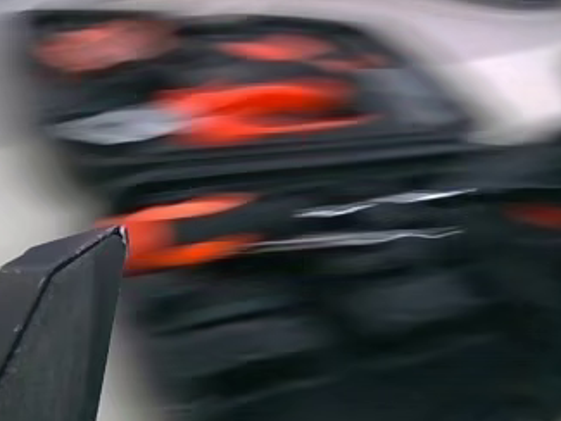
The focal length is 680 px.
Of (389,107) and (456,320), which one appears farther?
(389,107)

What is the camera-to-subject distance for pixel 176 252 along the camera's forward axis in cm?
20.6

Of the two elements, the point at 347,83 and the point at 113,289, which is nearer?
the point at 113,289

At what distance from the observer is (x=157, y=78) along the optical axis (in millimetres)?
291

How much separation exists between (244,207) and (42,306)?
154 millimetres

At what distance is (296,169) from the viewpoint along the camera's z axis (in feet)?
0.811

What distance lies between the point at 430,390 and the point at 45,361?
13.9cm

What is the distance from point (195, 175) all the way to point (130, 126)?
0.039 meters

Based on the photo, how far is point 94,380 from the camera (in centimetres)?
8.9

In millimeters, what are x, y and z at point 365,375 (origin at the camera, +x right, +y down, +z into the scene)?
(23, 46, 188)

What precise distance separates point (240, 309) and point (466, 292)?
0.071 metres

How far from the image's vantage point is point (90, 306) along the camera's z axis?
8.8 cm

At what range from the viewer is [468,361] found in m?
0.199

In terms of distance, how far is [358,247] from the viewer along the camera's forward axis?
0.715 feet

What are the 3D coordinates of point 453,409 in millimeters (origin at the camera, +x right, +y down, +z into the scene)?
(48, 55, 187)

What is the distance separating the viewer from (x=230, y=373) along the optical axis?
0.178 meters

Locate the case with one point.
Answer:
(320, 316)
